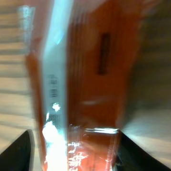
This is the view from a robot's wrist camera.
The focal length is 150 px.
The straight-line distance between the gripper tips and the packet at [92, 71] is 51 mm.
